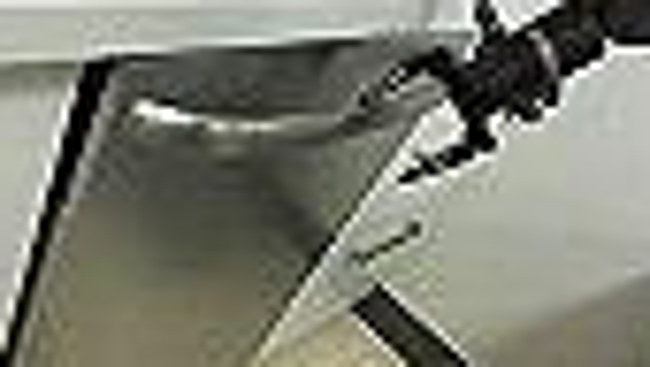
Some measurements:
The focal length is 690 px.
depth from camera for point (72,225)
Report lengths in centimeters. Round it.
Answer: Its depth is about 55 cm.
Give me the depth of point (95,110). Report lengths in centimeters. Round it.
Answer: It's roughly 49 cm from the lens.
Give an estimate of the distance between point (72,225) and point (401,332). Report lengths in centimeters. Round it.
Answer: Roughly 124 cm in a straight line.
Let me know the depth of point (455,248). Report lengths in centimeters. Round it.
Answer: 159 cm from the camera.
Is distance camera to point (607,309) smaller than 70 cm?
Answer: no
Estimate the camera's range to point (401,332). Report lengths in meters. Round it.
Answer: Somewhere near 1.69 m.
